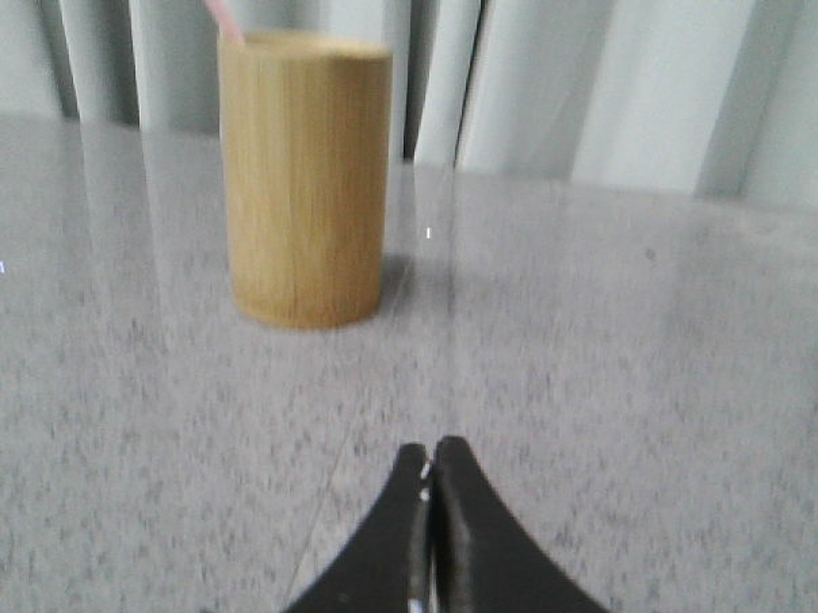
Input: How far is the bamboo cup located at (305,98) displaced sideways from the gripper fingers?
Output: 0.06 m to the left.
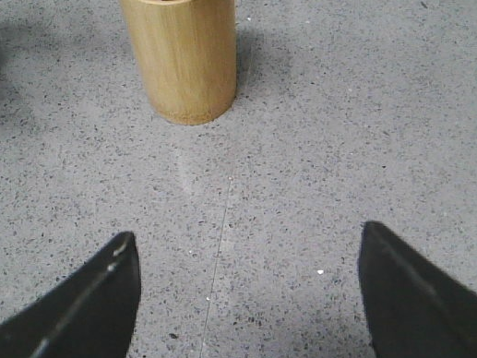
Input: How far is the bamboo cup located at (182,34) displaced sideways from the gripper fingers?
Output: 0.05 m to the left.
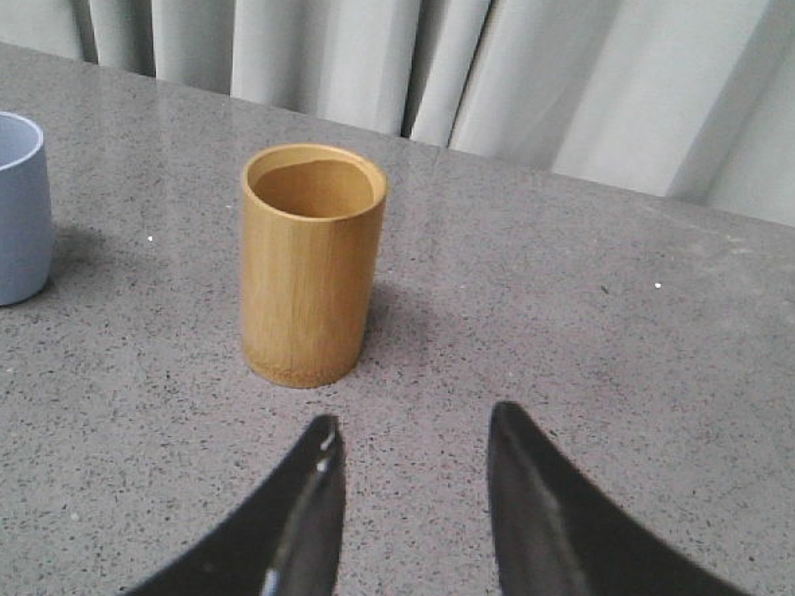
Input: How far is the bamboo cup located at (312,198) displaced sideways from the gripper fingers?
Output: 0.07 m to the left.
